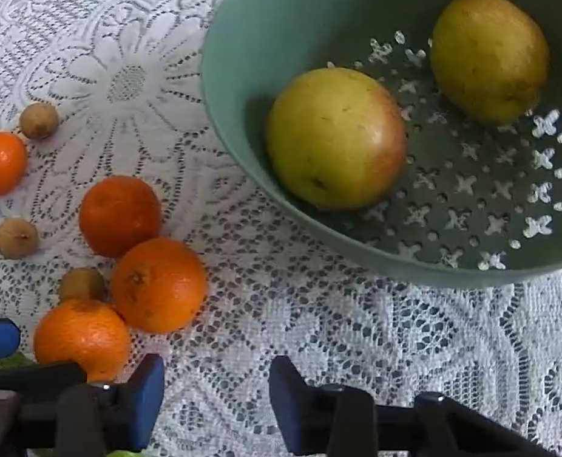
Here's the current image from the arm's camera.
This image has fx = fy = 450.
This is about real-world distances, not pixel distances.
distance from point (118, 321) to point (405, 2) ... 22.9 centimetres
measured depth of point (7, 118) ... 31.3 centimetres
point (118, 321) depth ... 19.4 centimetres
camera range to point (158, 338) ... 21.6 centimetres
